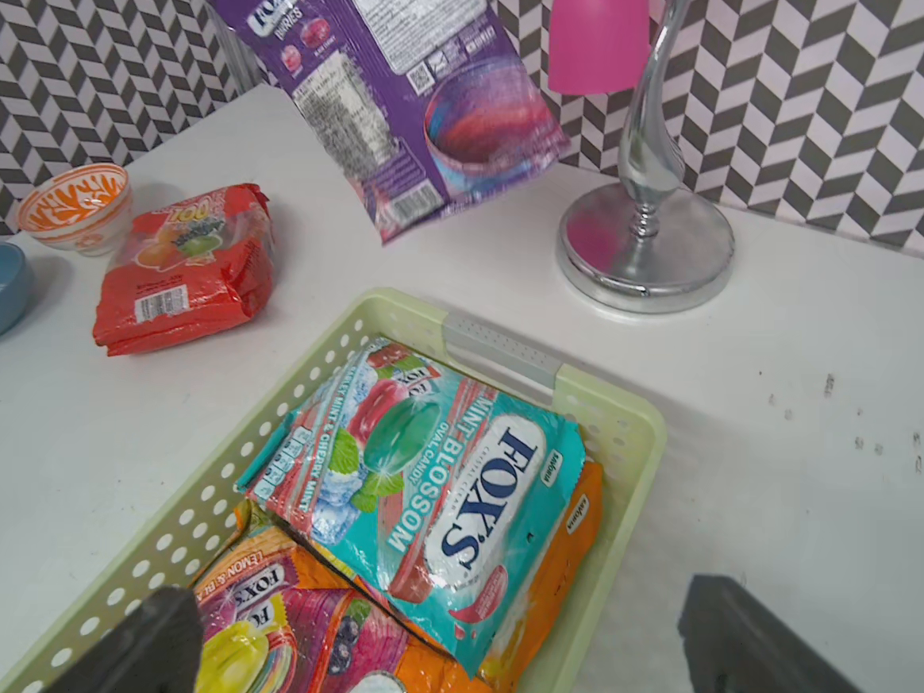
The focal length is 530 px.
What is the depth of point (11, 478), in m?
0.396
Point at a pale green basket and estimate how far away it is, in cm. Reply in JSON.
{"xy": [619, 420], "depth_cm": 29.1}
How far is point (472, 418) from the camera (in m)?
0.308
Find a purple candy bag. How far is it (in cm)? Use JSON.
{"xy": [355, 0], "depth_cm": 30.6}
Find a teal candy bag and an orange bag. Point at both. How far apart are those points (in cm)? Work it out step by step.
Teal candy bag: at (418, 473), depth ≈ 29.2 cm
Orange bag: at (190, 275), depth ≈ 45.7 cm
Gap across the image ≈ 21.7 cm
Depth gap = 45.7 − 29.2 = 16.5 cm
Total distance = √(gap across the image² + depth gap²) = √(21.7² + 16.5²) = 27.3 cm
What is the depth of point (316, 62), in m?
0.325
